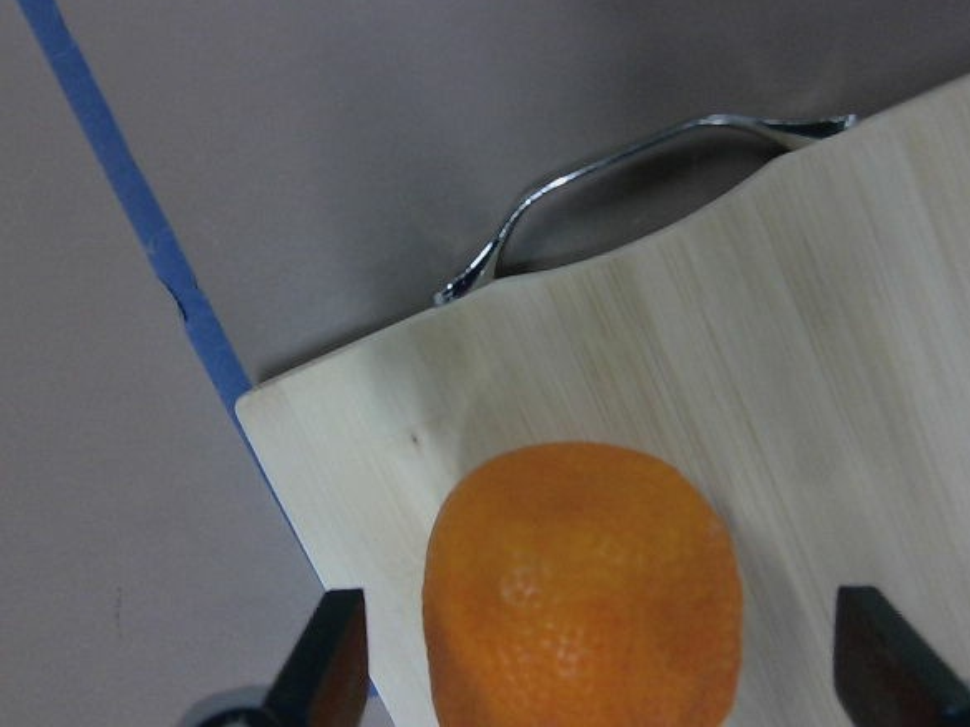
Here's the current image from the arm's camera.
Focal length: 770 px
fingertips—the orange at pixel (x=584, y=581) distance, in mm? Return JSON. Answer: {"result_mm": 20}
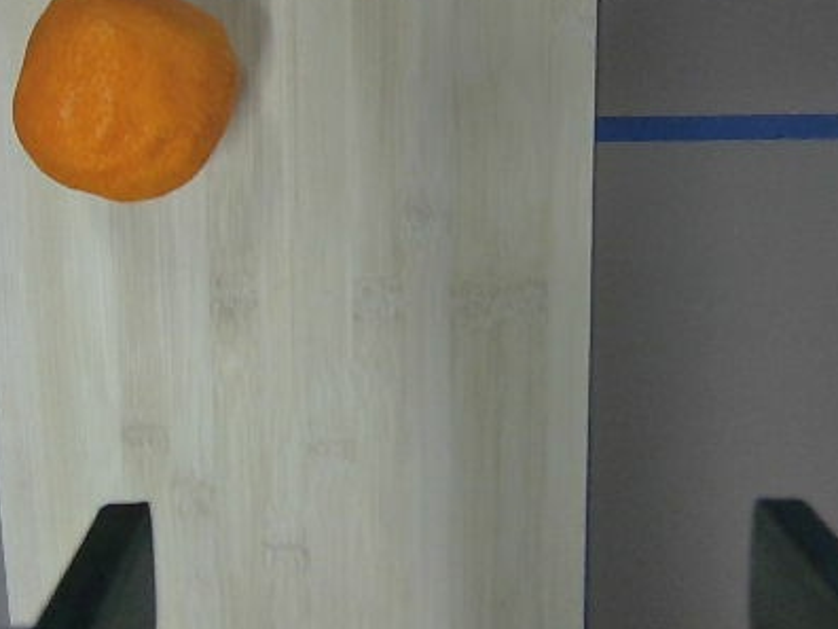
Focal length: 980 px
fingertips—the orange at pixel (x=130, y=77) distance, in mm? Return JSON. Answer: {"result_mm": 191}
